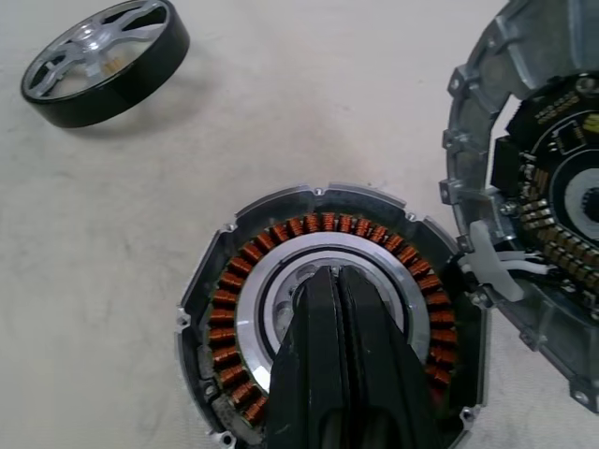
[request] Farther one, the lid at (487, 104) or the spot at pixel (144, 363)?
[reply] spot at pixel (144, 363)
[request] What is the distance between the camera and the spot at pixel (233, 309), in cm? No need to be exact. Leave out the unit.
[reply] 11
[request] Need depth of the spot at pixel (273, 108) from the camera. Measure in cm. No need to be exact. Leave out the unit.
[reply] 19
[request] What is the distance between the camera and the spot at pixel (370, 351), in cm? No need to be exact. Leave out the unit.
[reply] 7
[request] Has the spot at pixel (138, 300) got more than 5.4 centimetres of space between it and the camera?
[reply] Yep.
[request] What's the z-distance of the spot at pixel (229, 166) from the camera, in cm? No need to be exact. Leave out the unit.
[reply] 17
